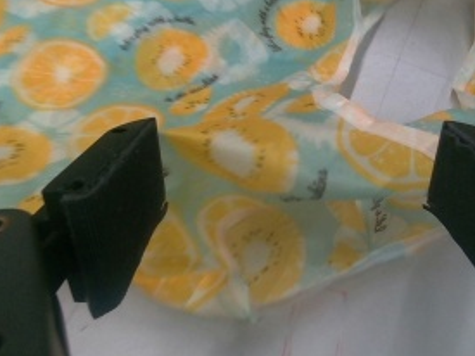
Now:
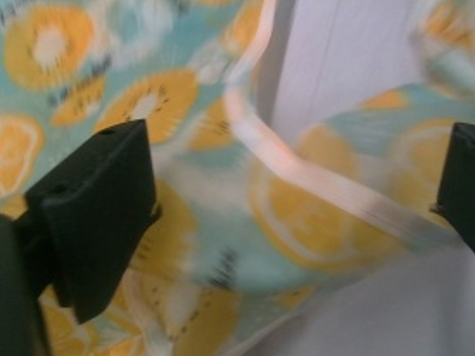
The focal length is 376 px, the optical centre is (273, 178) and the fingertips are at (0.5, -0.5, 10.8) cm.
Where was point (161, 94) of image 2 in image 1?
[258, 95]
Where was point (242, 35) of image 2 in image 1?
[324, 71]
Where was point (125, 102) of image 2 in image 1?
[228, 102]
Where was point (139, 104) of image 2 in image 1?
[240, 101]
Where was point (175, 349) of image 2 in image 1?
[249, 290]
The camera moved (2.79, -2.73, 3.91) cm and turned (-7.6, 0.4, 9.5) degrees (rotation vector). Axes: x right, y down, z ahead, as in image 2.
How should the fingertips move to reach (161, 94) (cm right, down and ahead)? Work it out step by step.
Match in image 1: (258, 95)
Lens distortion: small
With the camera's turn undone = (258, 95) rotated by (7.6, -0.4, -9.5) degrees = (236, 45)
Disparity in x = 236 - 161 = 75 px
Pixels from centre = 236 - 273 = -37 px
Depth = (focal length × move right - pixels from centre × move ahead) / disparity = (376 × 2.79 - (-37) × 3.91) / 75 = (1049.04 - (-144.67)) / 75 = 1193.71 / 75 = 15.9 cm
Right of the camera = (x - centre x) × depth / focal length = (161 - 273) × 15.9 / 376 = -4.7 cm
Down from the camera = (y - centre y) × depth / focal length = (94 - 178) × 15.9 / 376 = -3.6 cm
Offset = (right, down, depth) - fingertips = (-4.7, -3.6, 15.9) - (0.5, -0.5, 10.8) = (-5.2, -3.1, 5.1) cm
If I closed now, would that point be between the fingertips? no
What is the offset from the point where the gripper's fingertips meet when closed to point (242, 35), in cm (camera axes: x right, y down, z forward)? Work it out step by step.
Match in image 1: (324, 71)
Lens distortion: small
With the camera's turn undone = (324, 71) rotated by (7.6, -0.4, -9.5) degrees = (300, 8)
Disparity in x = 300 - 242 = 58 px
Pixels from centre = 300 - 273 = 27 px
Depth = (focal length × move right - pixels from centre × move ahead) / disparity = (376 × 2.79 - 27 × 3.91) / 58 = (1049.04 - 105.57) / 58 = 943.47 / 58 = 16.3 cm
Right of the camera = (x - centre x) × depth / focal length = (242 - 273) × 16.3 / 376 = -1.3 cm
Down from the camera = (y - centre y) × depth / focal length = (35 - 178) × 16.3 / 376 = -6.2 cm
Offset = (right, down, depth) - fingertips = (-1.3, -6.2, 16.3) - (0.5, -0.5, 10.8) = (-1.8, -5.7, 5.5) cm
If I closed now, would that point be between the fingertips? no
